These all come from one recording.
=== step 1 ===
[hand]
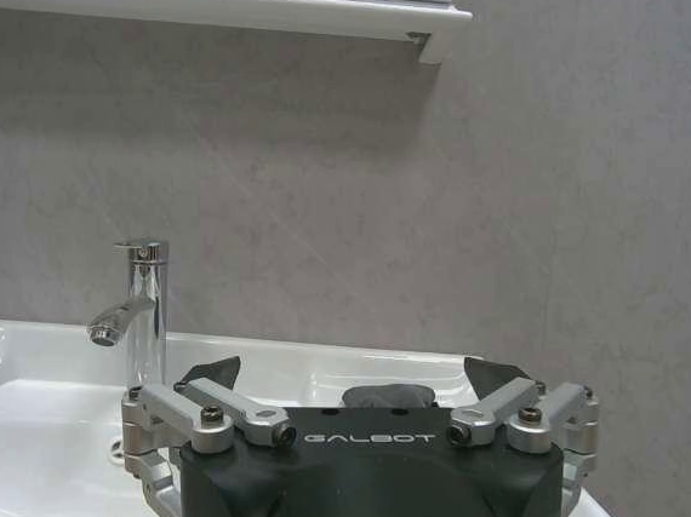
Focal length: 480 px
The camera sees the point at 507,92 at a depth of 59.0 cm.
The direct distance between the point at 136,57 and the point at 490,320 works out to 55.0 cm.
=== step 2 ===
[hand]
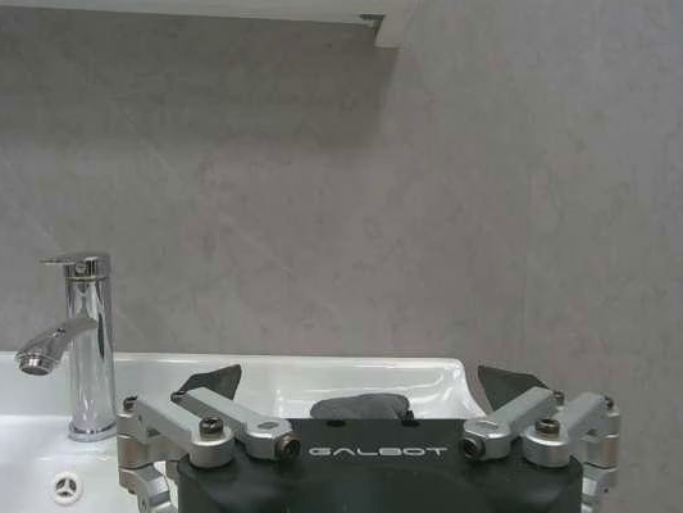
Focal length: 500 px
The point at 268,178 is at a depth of 57.5 cm.
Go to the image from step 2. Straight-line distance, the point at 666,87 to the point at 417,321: 40.8 cm.
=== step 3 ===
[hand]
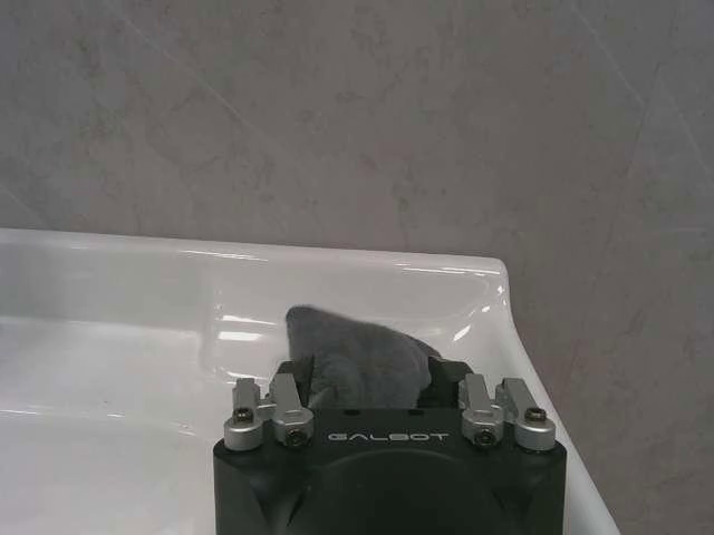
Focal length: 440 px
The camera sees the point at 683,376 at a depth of 38.2 cm.
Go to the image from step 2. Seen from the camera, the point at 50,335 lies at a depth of 42.6 cm.
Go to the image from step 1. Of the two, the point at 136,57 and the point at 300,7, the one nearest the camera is the point at 300,7.
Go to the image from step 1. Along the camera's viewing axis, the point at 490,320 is 61.2 cm out.
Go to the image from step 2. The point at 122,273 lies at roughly 57.1 cm from the camera.
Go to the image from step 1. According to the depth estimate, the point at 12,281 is 58.4 cm from the camera.
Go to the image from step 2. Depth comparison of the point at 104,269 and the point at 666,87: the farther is the point at 666,87.
